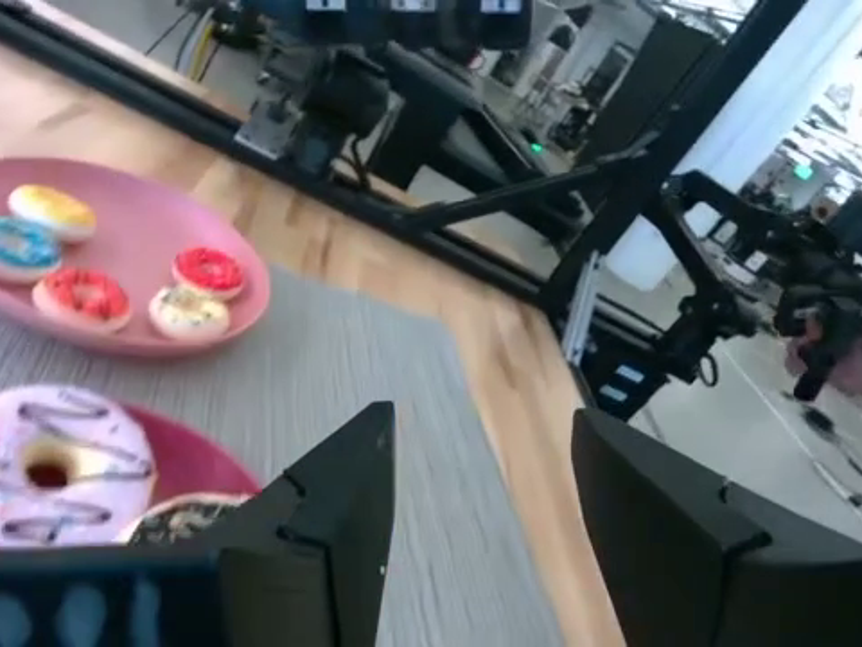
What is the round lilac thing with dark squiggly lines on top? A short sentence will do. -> It is a donut with lilac icing and dark drizzle.
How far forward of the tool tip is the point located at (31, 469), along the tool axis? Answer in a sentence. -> Counting only the direction the gripper points, the point located at (31, 469) is ahead of the jaw tips by 9.9cm.
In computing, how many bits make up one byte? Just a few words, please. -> Eight bits
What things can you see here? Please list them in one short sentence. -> I can see toy-like donuts on pink plates, a gray mat on a wooden table, black gripper fingers, and black robotic equipment on a frame.
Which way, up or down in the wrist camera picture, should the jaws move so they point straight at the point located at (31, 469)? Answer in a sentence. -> In this camera frame, the fingers aim at the point located at (31, 469) once they move down.
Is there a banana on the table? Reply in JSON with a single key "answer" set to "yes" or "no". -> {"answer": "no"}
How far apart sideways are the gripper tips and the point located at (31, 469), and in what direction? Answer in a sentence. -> Lining my fingers up with the point located at (31, 469) takes a sideways move of 17.3cm left.
